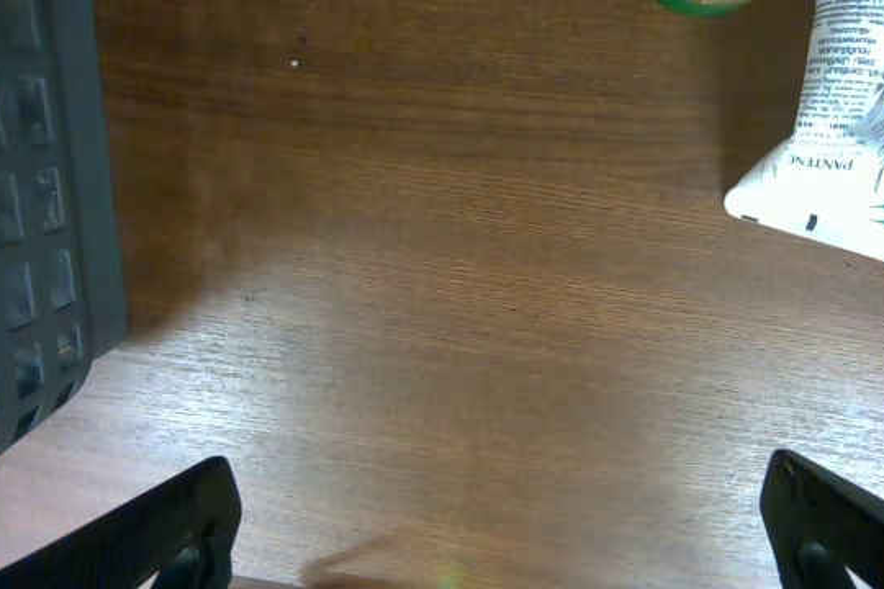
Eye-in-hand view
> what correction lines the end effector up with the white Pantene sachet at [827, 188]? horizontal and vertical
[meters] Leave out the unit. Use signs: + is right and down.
0.126, -0.019
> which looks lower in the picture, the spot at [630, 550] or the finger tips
the spot at [630, 550]
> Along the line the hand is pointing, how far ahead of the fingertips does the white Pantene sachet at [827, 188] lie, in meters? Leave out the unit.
0.131
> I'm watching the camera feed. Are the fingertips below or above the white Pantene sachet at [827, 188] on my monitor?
below
